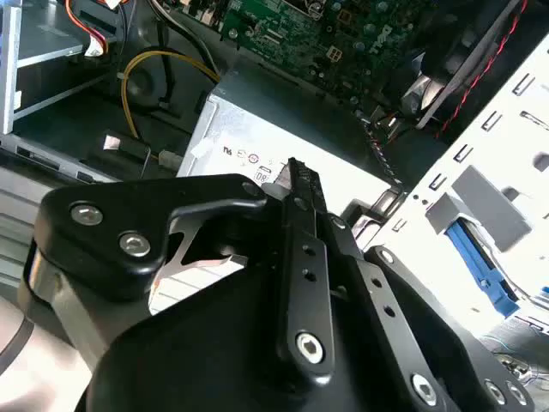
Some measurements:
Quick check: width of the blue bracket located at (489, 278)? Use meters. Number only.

0.021

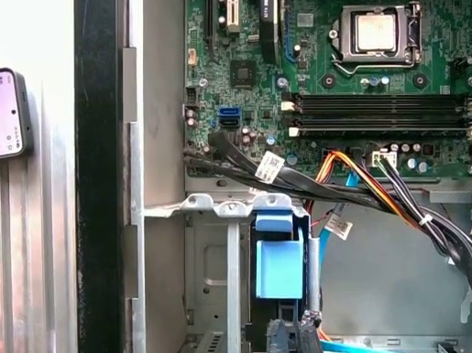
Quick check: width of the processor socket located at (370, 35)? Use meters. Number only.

0.048

